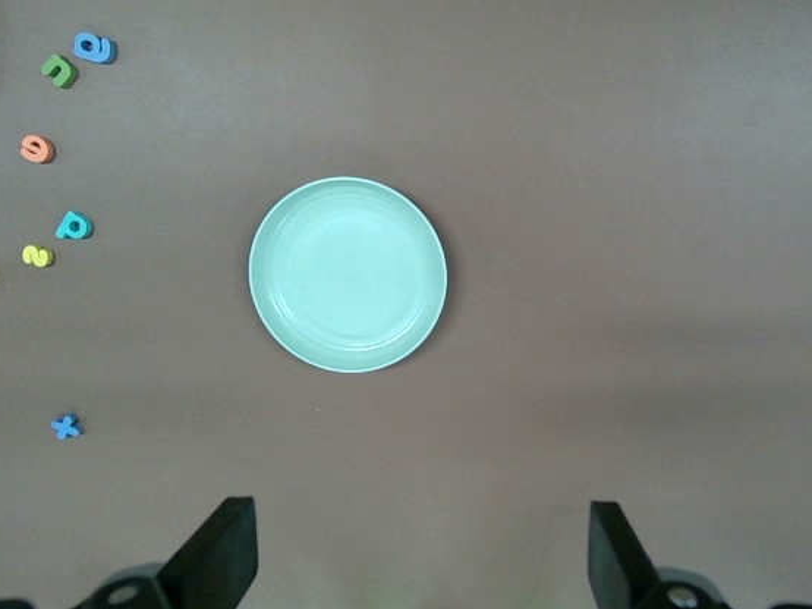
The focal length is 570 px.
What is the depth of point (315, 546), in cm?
66.8
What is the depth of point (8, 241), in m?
0.584
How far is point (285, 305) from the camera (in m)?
0.591
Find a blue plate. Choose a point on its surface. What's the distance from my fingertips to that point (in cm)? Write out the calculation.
Where the fingertips would meet: pixel (428, 514), depth ≈ 16.4 cm
Blue plate: pixel (349, 279), depth ≈ 59.0 cm
Forward = object depth - fingertip depth = 59.0 - 16.4 = 42.6 cm
Right of the fingertips ≈ -10.9 cm
Down from the fingertips ≈ -8.9 cm
Straight-line distance = sqrt(forward^2 + right^2 + down^2) = sqrt(42.6^2 + (-10.9)^2 + (-8.9)^2) = 44.9 cm
